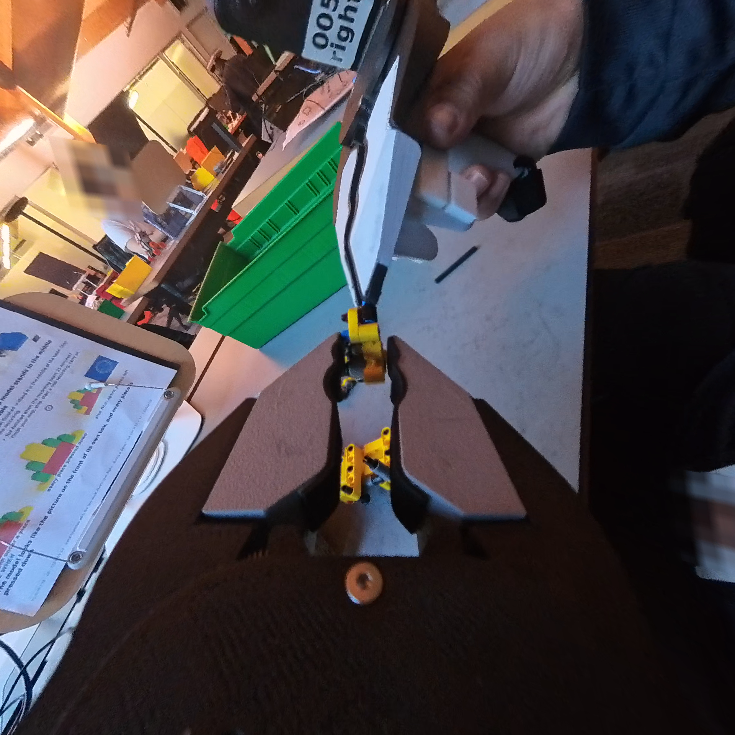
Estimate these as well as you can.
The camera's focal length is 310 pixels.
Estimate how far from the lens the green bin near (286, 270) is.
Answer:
The camera is 37.2 centimeters from the green bin near (286, 270).
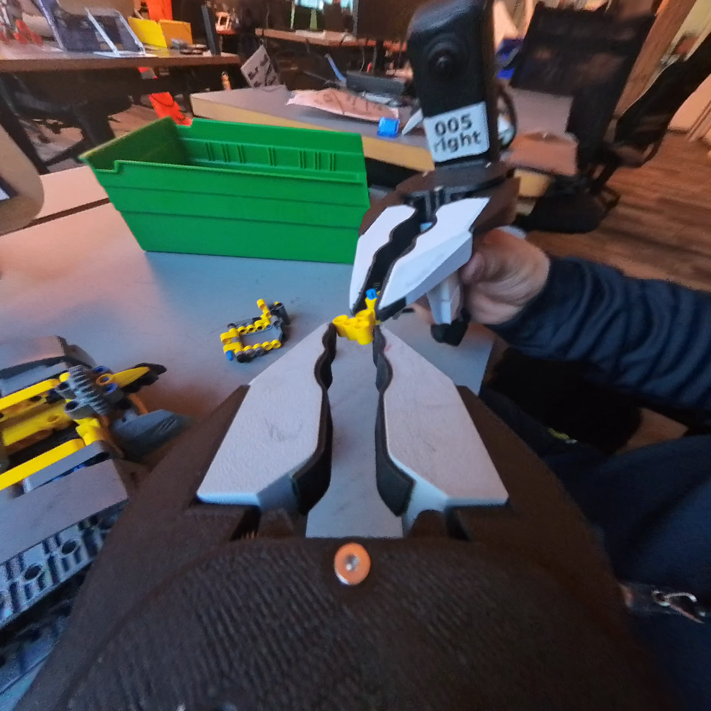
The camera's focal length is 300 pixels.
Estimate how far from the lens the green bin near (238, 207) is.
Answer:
The camera is 32.7 centimeters from the green bin near (238, 207).
